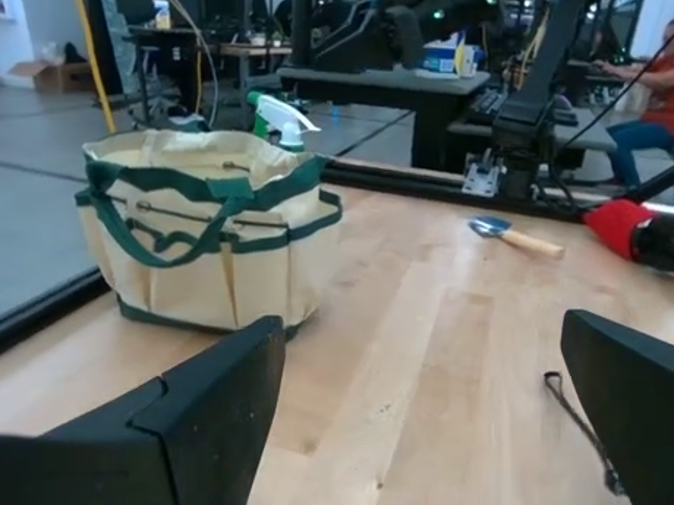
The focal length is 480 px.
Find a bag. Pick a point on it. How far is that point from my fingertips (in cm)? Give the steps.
Where the fingertips would meet: pixel (419, 329), depth ≈ 11.0 cm
Bag: pixel (252, 272), depth ≈ 33.0 cm
Forward = object depth - fingertip depth = 33.0 - 11.0 = 22.0 cm
Right of the fingertips ≈ -9.6 cm
Down from the fingertips ≈ -0.1 cm
Straight-line distance = sqrt(forward^2 + right^2 + down^2) = sqrt(22.0^2 + (-9.6)^2 + (-0.1)^2) = 24.0 cm
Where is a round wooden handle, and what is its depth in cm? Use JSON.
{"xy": [513, 236], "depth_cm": 61.8}
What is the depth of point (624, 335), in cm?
8.8
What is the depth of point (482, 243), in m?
0.61
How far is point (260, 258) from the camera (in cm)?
32.6
